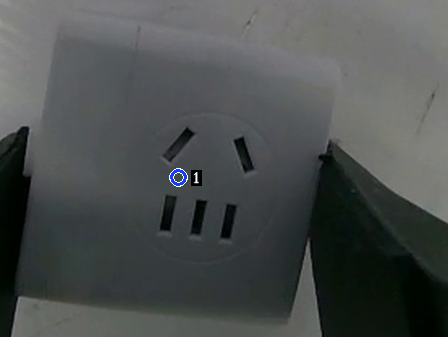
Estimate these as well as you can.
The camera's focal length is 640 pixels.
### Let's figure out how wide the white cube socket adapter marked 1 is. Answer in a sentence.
The width of the white cube socket adapter marked 1 is 2.3 inches.

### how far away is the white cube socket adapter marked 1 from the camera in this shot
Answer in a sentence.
The distance between the camera and the white cube socket adapter marked 1 comes out to 5.0 inches.

